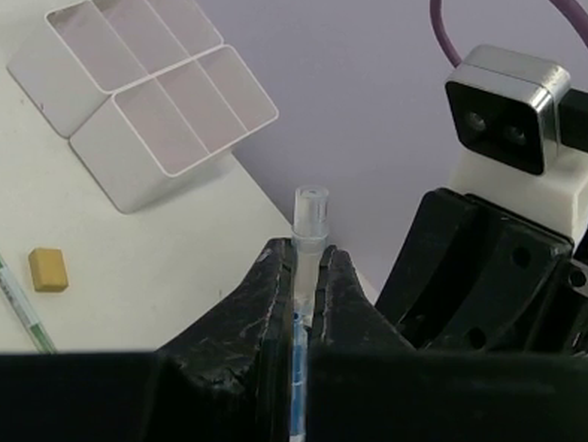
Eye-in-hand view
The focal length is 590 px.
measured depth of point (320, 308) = 4.0 inches
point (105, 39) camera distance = 22.0 inches
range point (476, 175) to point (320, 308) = 6.2 inches
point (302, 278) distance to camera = 5.1 inches
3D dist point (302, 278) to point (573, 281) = 5.1 inches
